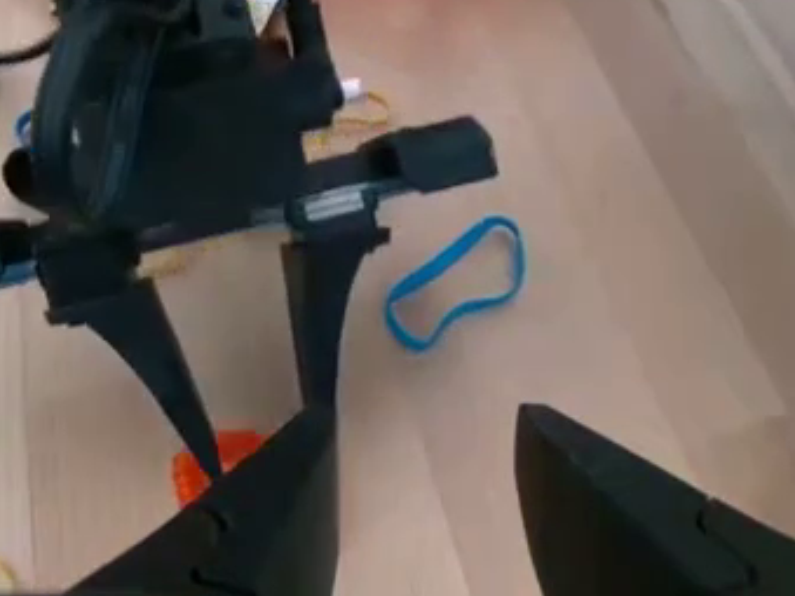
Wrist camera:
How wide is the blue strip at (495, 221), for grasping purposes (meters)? 0.029 meters
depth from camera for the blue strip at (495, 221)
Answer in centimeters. 32.3 centimeters
